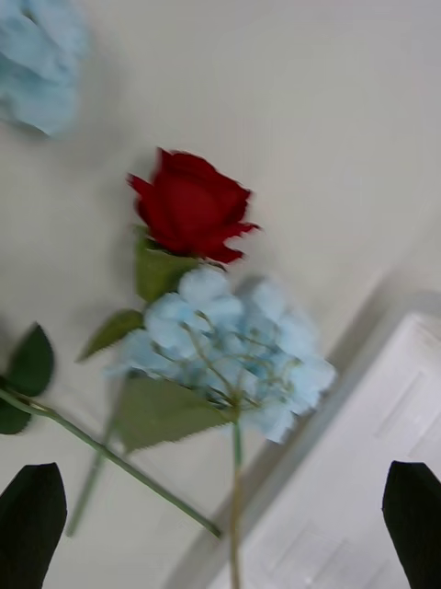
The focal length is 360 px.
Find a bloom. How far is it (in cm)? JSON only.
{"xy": [184, 203], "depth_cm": 22.5}
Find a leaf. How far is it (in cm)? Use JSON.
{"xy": [144, 411], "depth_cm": 27.8}
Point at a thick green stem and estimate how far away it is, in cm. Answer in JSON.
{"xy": [25, 403], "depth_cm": 29.0}
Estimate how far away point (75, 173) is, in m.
0.26
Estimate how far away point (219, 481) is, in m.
0.33
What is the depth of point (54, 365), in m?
0.29
